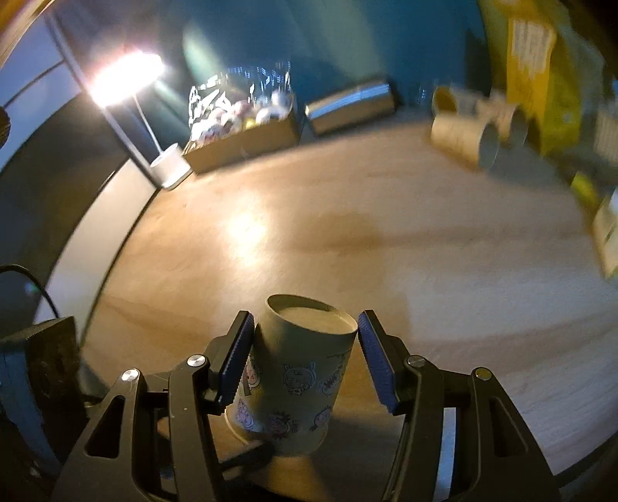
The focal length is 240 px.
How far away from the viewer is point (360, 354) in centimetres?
18.5

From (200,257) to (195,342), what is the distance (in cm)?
12.8

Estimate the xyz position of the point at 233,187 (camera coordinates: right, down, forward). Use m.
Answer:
(-0.129, -0.116, 0.398)

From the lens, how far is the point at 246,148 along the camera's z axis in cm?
41.9

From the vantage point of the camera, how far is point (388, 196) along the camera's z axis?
10.74 inches

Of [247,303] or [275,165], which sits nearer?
[247,303]

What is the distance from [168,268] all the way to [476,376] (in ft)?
1.286

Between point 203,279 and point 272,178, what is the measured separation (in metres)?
0.194

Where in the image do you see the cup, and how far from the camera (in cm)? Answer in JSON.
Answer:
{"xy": [297, 370], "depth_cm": 10.5}

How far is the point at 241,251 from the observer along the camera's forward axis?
300 mm

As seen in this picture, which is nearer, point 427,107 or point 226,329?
point 226,329

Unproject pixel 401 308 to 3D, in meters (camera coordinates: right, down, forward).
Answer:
(0.084, 0.049, 0.196)

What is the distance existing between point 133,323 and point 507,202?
55.3cm

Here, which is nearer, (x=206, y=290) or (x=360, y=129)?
(x=206, y=290)

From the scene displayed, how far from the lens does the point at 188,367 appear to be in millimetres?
76

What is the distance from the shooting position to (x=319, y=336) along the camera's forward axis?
4.16 inches

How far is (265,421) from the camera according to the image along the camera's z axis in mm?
107

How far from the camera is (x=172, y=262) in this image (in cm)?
33.9
